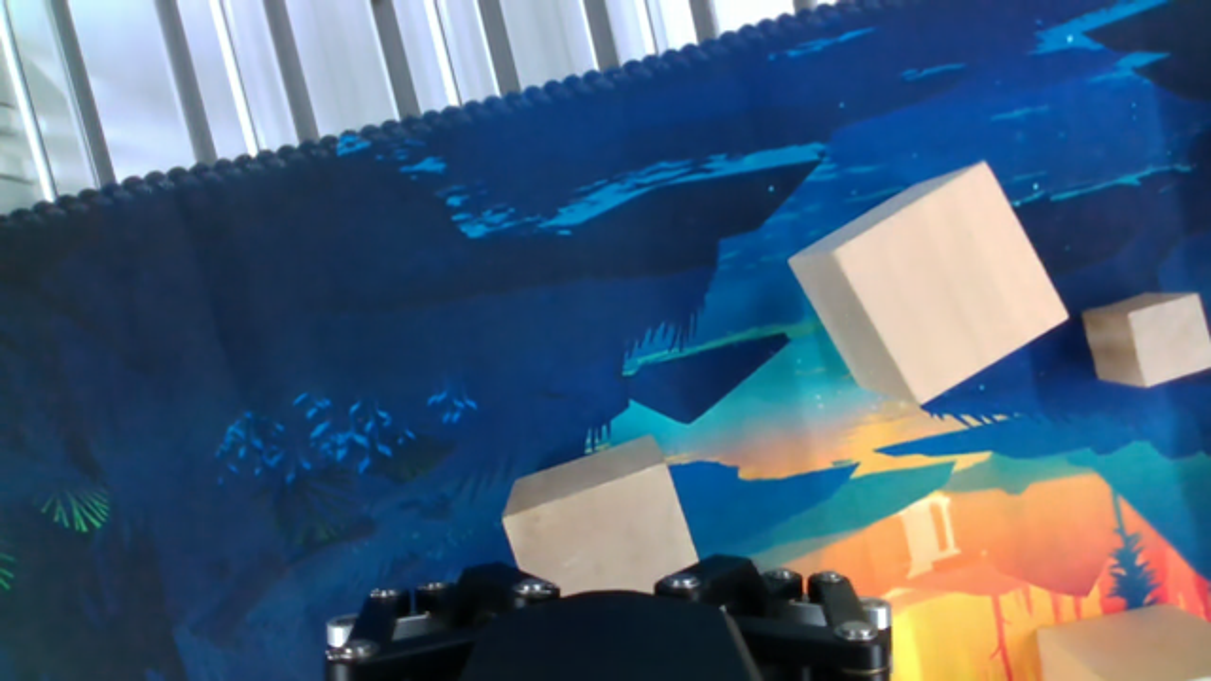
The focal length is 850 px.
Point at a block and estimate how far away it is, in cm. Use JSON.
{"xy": [928, 282], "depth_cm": 28.8}
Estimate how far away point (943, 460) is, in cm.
35.3
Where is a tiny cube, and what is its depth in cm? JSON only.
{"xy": [1145, 331], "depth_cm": 32.2}
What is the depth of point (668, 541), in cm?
29.0
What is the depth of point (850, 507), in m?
0.35
